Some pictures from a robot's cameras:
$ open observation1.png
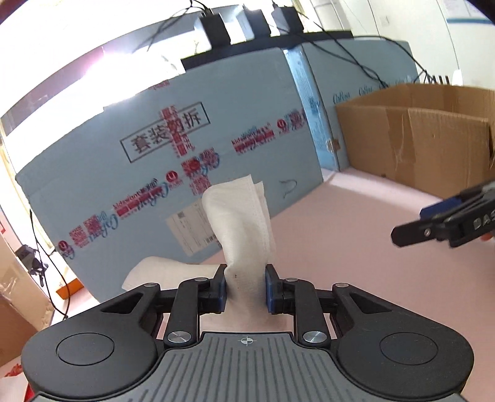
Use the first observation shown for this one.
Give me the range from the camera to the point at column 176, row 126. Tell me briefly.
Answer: That's 31.7 centimetres.
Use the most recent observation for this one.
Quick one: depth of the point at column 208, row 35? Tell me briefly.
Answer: About 30.3 centimetres.
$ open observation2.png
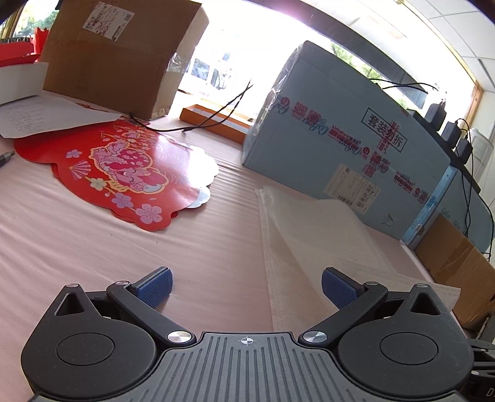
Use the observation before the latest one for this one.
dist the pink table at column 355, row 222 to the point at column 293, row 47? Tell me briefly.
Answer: roughly 35.4 centimetres
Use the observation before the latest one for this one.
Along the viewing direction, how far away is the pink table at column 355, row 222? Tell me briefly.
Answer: Roughly 31.6 centimetres.
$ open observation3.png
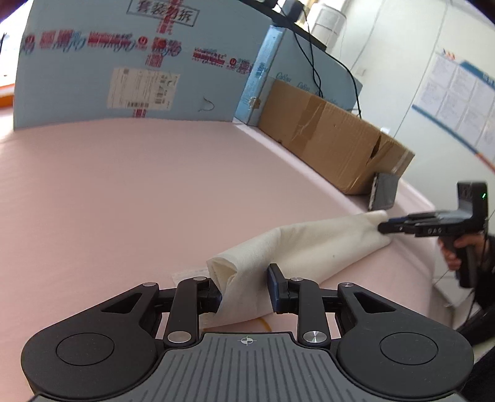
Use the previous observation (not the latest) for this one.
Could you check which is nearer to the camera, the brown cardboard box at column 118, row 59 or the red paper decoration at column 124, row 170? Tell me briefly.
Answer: The red paper decoration, by the look of it.
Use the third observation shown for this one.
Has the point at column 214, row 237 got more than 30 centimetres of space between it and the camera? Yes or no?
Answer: No
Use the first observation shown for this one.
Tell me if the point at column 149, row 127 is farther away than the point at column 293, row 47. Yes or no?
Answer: No
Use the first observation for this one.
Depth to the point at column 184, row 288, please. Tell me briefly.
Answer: Roughly 9.5 centimetres.
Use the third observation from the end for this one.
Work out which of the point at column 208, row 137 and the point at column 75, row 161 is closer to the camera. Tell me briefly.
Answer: The point at column 75, row 161 is in front.
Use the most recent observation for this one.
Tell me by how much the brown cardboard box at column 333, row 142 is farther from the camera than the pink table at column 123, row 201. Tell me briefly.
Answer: Looks like 21.1 centimetres.
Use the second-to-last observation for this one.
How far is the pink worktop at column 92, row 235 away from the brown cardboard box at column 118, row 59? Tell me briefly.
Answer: Roughly 42.8 centimetres.
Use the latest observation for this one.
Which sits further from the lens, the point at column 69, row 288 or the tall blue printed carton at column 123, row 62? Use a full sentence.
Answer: The tall blue printed carton at column 123, row 62 lies farther out.
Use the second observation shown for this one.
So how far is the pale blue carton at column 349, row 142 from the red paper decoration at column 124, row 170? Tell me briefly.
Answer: About 40.0 centimetres apart.
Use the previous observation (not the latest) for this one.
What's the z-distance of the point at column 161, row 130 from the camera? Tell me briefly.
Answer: The point at column 161, row 130 sits about 42.2 centimetres away.
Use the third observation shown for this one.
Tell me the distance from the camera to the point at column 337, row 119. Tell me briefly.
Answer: I'd estimate 38.7 centimetres.
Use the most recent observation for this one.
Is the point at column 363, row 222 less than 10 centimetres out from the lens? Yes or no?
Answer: No
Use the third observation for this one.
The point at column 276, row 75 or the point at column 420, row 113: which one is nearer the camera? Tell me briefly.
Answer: I'd say the point at column 276, row 75.
